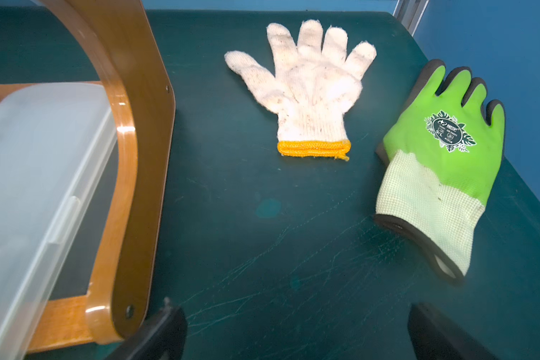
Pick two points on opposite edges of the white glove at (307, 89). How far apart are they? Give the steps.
True size ≈ 14.4 cm
Edges: (230, 68), (355, 102)
Size in the image = √((355 − 230)² + (102 − 68)²) = 130 px
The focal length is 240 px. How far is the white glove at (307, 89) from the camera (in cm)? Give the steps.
Distance = focal length × true size / size in the image = 240 × 14.4 / 130 = 26.6 cm
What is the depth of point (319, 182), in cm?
20.7
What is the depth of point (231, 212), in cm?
18.4
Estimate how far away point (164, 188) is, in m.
0.188
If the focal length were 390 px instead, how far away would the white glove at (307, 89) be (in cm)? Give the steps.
Distance = focal length × true size / size in the image = 390 × 14.4 / 130 = 43.2 cm
